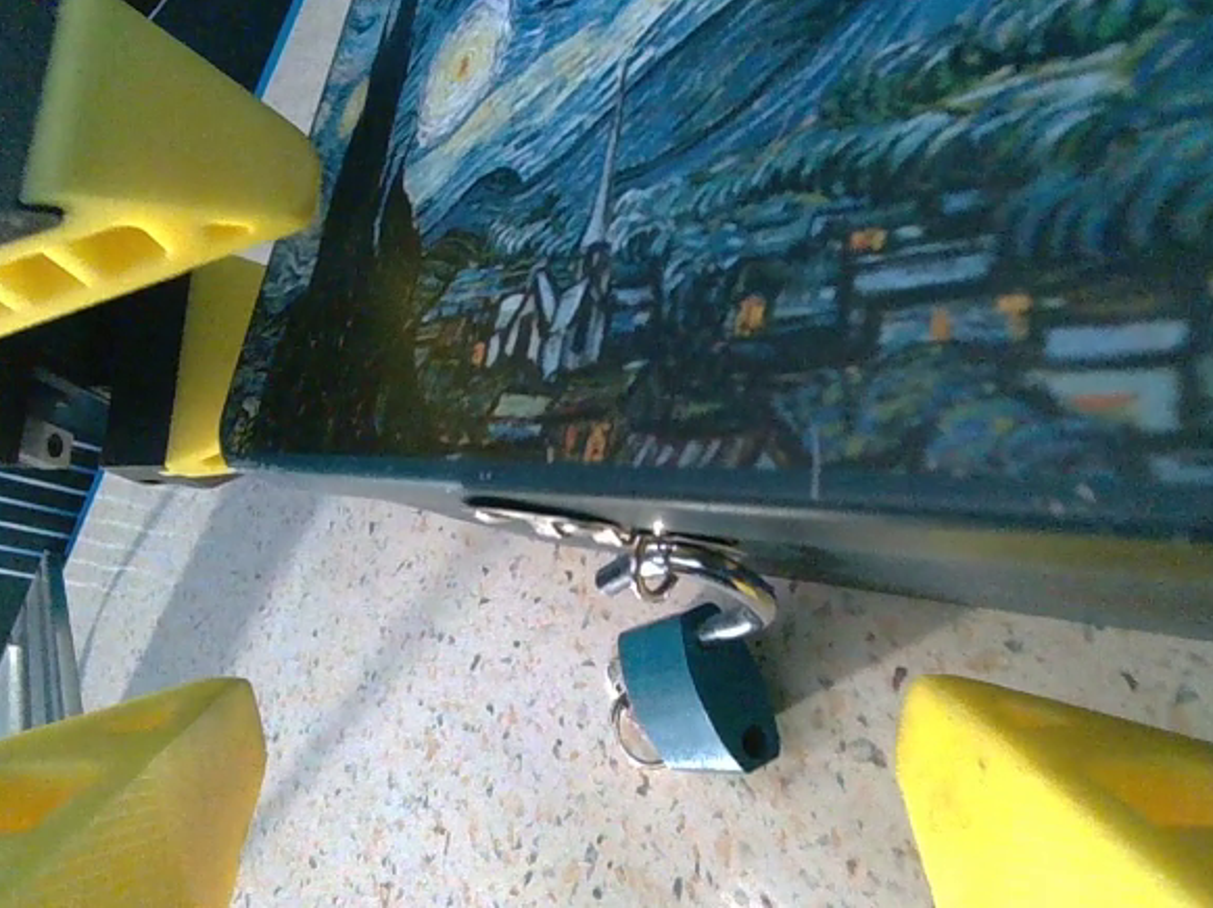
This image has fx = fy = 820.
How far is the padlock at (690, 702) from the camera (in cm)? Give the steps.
Real span: about 2.4 cm
Endpoints: (660, 618), (715, 771)
Span in pixels = sqrt((715 - 660)^2 + (771 - 618)^2) = 163 px
Distance = focal length * real span / span in pixels = 820 * 2.4 / 163 = 12.1 cm
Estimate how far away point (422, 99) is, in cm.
12.3
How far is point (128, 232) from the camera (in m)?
0.12
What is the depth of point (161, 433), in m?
0.19
